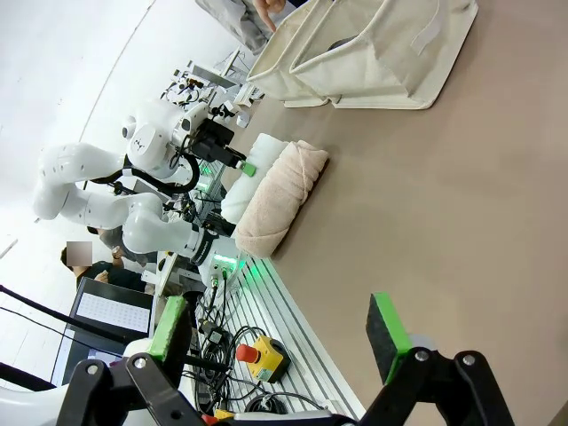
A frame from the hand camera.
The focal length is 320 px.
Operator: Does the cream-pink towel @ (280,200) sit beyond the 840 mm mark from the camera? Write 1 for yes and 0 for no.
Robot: 0
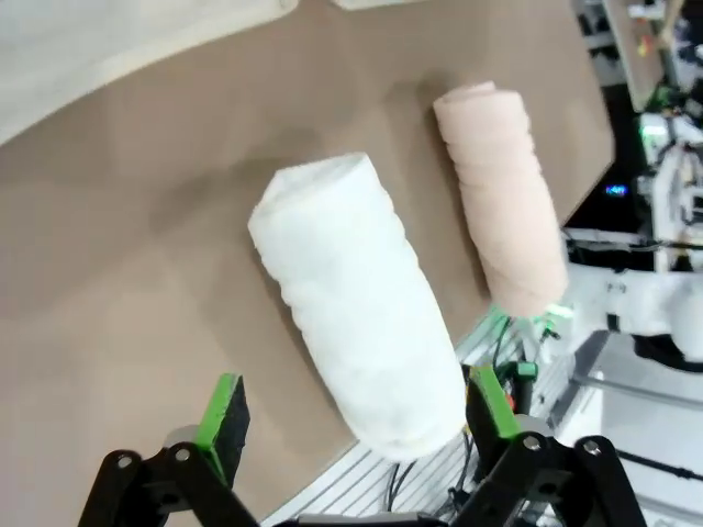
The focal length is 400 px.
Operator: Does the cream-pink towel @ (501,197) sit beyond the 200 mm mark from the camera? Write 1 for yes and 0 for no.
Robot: 1
